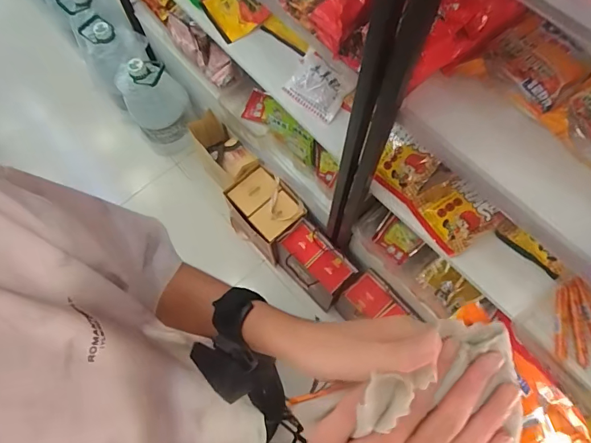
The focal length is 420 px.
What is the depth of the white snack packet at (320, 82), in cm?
105.8
